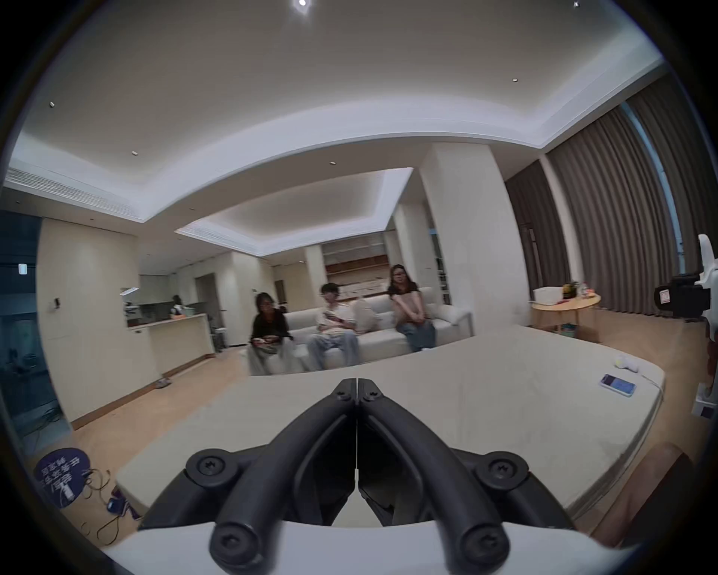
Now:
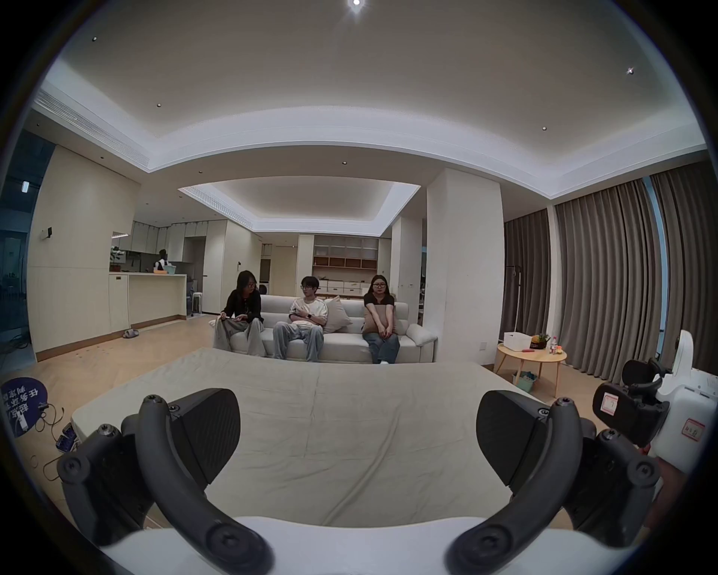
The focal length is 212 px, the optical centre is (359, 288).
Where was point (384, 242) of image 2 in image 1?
[390, 234]
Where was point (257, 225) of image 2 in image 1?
[261, 249]
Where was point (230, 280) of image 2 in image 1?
[249, 309]
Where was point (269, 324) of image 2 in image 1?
[300, 340]
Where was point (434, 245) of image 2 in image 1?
[443, 221]
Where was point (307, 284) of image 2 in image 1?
[328, 290]
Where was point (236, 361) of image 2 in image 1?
[278, 382]
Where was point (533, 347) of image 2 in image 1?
[566, 297]
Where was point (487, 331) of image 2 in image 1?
[517, 293]
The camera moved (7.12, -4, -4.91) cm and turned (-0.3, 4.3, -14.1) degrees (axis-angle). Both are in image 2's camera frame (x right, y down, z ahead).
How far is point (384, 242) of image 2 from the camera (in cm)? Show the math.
Same point in image 1: (390, 234)
Lens distortion: small
Corrected for the turn = (390, 234) rotated by (0.3, -4.3, 14.1) degrees = (386, 241)
Parallax in x = 386 - 384 = 2 px, too small to triangulate
Depth ≈ 601.5 cm
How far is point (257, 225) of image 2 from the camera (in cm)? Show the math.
Same point in image 1: (261, 249)
Lens distortion: too large to triangulate
Depth ≈ 567.9 cm
